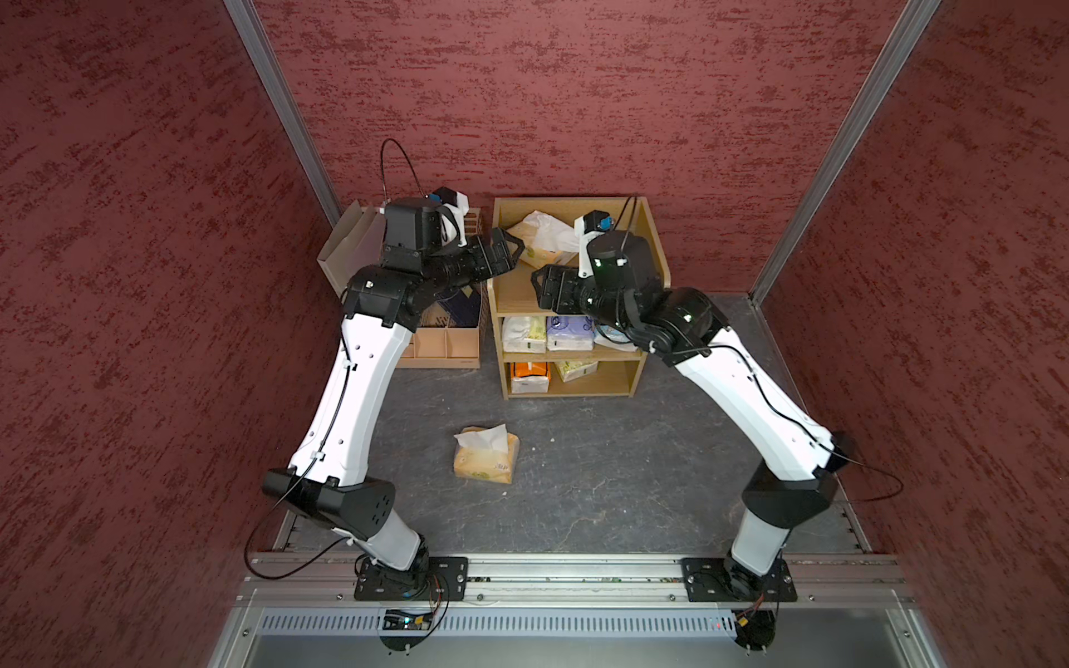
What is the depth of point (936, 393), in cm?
70.3
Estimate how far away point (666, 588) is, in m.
0.755
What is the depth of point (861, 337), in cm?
86.8
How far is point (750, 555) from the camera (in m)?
0.623
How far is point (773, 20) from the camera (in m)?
0.734
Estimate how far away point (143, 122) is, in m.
0.559
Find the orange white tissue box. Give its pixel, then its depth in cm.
(528, 378), 94.5 cm
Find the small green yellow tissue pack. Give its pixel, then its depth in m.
(581, 368), 0.989 m
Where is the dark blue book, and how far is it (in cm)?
(462, 313), 106.4 cm
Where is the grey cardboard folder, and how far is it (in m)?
(329, 260), 0.869 m
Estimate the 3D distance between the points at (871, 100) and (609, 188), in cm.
55.1
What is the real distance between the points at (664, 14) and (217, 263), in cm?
89.7
